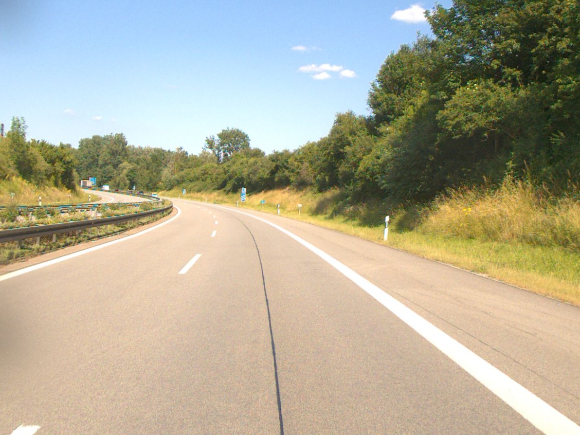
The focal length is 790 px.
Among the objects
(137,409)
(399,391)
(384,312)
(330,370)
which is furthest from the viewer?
(384,312)

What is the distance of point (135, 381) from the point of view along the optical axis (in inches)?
266

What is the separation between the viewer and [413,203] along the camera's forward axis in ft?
141

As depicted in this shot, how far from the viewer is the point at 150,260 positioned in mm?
20476

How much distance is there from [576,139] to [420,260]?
501 inches

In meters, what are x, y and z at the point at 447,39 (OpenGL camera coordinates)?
(7.87, 8.47, -39.23)

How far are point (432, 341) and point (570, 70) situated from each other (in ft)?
79.1

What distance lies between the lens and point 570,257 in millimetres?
21317

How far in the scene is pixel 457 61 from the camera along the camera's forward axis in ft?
133

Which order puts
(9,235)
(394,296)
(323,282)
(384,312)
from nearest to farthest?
(384,312) → (394,296) → (323,282) → (9,235)

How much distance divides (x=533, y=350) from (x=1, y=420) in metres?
5.29

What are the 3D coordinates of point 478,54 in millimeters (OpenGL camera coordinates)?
(9448, 7756, -39308)

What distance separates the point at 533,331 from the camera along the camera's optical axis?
935 centimetres

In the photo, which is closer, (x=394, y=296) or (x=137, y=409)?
(x=137, y=409)

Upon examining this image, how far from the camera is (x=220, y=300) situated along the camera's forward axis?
12.2 metres

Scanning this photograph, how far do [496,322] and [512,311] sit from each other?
1.11 metres

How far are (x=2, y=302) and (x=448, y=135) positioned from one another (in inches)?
1210

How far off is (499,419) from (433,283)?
30.5ft

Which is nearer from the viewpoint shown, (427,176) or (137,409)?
(137,409)

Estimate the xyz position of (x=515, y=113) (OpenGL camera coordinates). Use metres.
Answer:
(10.07, 4.43, -35.24)

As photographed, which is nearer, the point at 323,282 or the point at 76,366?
the point at 76,366

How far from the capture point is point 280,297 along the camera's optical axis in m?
12.7

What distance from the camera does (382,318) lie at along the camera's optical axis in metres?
10.5
